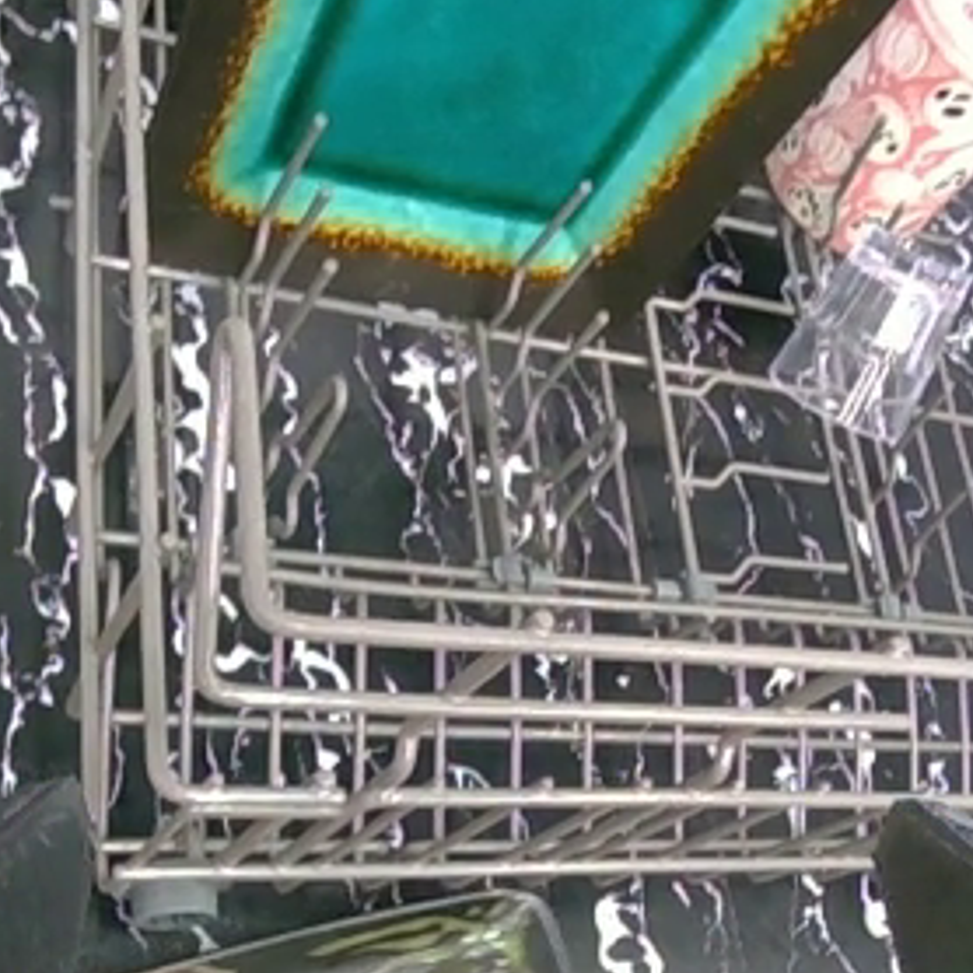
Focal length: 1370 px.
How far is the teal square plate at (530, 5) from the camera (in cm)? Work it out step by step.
Physical size ≈ 20.6 cm
Opposite edges: (191, 0), (806, 101)
Apparent size = √((806 − 191)² + (101 − 0)²) = 623 px
Depth = focal length × physical size ÷ apparent size = 1370 × 20.6 ÷ 623 = 45.3 cm
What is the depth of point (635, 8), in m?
0.430
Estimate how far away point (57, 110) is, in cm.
54.3
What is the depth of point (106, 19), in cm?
56.0
